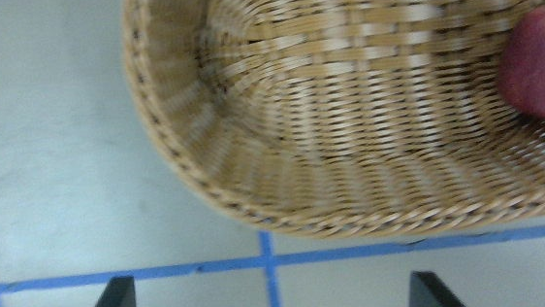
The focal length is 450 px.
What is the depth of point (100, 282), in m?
0.375
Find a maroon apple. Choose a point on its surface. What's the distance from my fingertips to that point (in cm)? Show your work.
Where the fingertips would meet: pixel (269, 284), depth ≈ 16.0 cm
Maroon apple: pixel (522, 65), depth ≈ 28.1 cm
Forward = object depth − fingertip depth = 28.1 − 16.0 = 12.1 cm
Right of the fingertips ≈ 16.6 cm
Down from the fingertips ≈ -9.3 cm
Straight-line distance = √(forward² + right² + down²) = √(12.1² + 16.6² + (-9.3)²) = 22.5 cm
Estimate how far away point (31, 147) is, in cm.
35.4
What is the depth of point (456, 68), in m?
0.326
